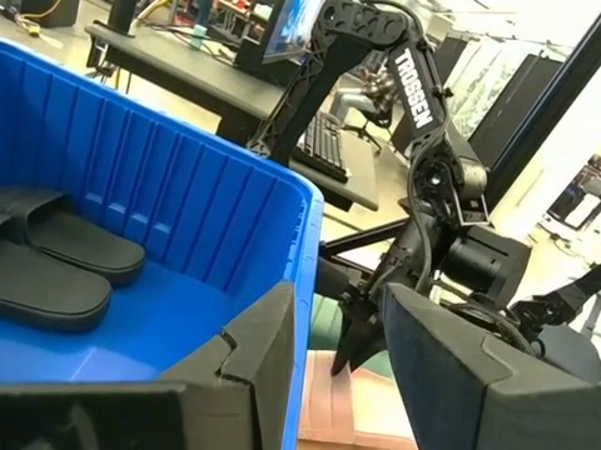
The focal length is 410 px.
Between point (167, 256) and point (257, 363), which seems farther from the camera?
point (167, 256)

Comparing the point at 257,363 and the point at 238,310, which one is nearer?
the point at 257,363

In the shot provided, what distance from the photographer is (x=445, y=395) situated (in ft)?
0.23

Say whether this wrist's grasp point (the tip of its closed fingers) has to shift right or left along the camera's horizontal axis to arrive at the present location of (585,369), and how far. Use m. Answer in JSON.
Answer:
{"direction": "right", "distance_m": 1.111}

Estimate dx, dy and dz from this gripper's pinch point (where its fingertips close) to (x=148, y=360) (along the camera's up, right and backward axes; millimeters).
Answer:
(-125, -173, -321)

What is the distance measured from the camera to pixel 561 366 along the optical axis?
59.31 inches

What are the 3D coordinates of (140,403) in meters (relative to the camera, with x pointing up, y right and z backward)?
(-0.015, -0.014, -0.035)

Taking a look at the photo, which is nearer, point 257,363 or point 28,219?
point 257,363

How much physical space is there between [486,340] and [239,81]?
1.03 metres

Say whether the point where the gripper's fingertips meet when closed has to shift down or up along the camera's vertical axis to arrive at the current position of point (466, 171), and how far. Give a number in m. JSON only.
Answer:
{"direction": "up", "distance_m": 0.074}

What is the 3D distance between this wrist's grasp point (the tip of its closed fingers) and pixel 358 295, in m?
0.34

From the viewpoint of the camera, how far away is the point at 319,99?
57.7cm

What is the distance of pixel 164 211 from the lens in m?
0.53

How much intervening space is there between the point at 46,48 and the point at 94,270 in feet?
11.09

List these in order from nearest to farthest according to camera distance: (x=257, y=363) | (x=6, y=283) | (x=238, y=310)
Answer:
1. (x=257, y=363)
2. (x=6, y=283)
3. (x=238, y=310)

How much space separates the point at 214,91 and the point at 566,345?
170.7 centimetres

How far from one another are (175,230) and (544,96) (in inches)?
20.84

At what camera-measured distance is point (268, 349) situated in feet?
0.22

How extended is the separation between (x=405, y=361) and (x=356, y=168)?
3.416 feet

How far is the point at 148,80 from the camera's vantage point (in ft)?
2.95

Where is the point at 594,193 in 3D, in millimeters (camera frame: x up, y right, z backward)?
(357, 3285, -4466)

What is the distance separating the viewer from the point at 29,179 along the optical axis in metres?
0.52

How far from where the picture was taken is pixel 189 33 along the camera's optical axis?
1.14 meters

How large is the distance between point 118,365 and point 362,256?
498mm

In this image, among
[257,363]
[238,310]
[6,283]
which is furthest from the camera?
[238,310]

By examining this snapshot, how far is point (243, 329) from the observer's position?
76 mm

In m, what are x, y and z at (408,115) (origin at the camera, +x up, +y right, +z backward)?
(0.124, 0.123, -0.460)
